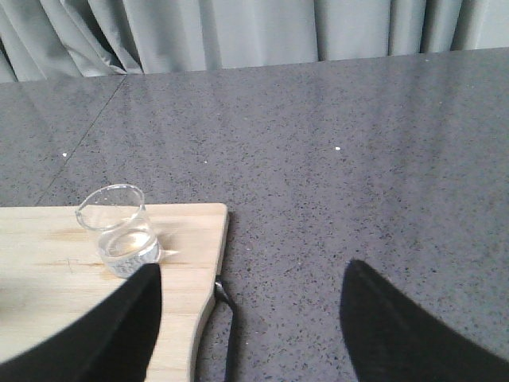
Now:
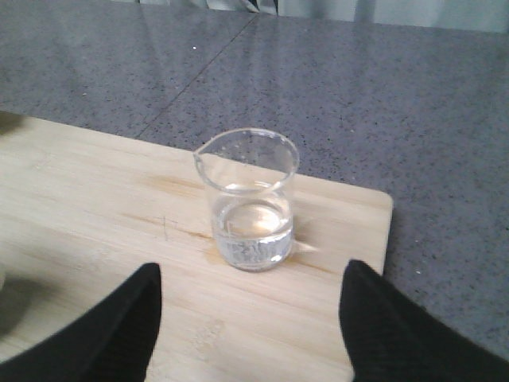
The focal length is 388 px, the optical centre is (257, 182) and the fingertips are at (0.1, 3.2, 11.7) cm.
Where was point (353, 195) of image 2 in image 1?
[200, 209]
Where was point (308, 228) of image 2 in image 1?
[171, 239]
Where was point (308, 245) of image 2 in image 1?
[172, 250]
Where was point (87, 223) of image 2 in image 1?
[9, 277]
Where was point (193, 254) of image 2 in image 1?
[93, 277]
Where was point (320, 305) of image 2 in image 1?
[179, 285]
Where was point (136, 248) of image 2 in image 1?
[50, 285]
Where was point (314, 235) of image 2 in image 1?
[176, 243]
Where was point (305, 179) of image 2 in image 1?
[167, 207]
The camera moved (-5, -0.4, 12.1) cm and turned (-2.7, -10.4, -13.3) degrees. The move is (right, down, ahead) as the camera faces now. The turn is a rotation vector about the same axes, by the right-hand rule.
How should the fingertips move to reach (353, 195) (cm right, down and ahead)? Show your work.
Match in image 1: (200, 209)
Lens distortion: small
Without the rotation = (200, 209) rotated by (2.7, 10.4, 13.3) degrees = (268, 185)
Shift in x = 268 - 353 = -85 px
Pixels from centre = 268 - 257 = 11 px
Depth = (focal length · move right - pixels from centre · move ahead) / shift = (388 · (-5) - 11 · 12.1) / (-85) = (-1940 - 133.1) / (-85) = -2073.1 / (-85) = 24.4 cm
Right of the camera = (x - centre x) · depth / focal length = (353 - 257) · 24.4 / 388 = 6.0 cm
Down from the camera = (y - centre y) · depth / focal length = (195 - 182) · 24.4 / 388 = 0.8 cm
From the fingertips = (right, down, depth) - fingertips = (6.0, 0.8, 24.4) - (0.1, 3.2, 11.7) = (5.9, -2.4, 12.7) cm
Is that point where the fingertips would close? no
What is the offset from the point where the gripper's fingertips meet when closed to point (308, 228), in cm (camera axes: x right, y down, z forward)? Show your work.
Match in image 1: (171, 239)
Lens distortion: small
Without the rotation = (171, 239) rotated by (2.7, 10.4, 13.3) degrees = (234, 207)
Shift in x = 234 - 308 = -74 px
Pixels from centre = 234 - 257 = -23 px
Depth = (focal length · move right - pixels from centre · move ahead) / shift = (388 · (-5) - (-23) · 12.1) / (-74) = (-1940 - (-278.3)) / (-74) = -1661.7 / (-74) = 22.5 cm
Right of the camera = (x - centre x) · depth / focal length = (308 - 257) · 22.5 / 388 = 3.0 cm
Down from the camera = (y - centre y) · depth / focal length = (228 - 182) · 22.5 / 388 = 2.7 cm
From the fingertips = (right, down, depth) - fingertips = (3.0, 2.7, 22.5) - (0.1, 3.2, 11.7) = (2.9, -0.5, 10.8) cm
Is that point where the fingertips would close? no
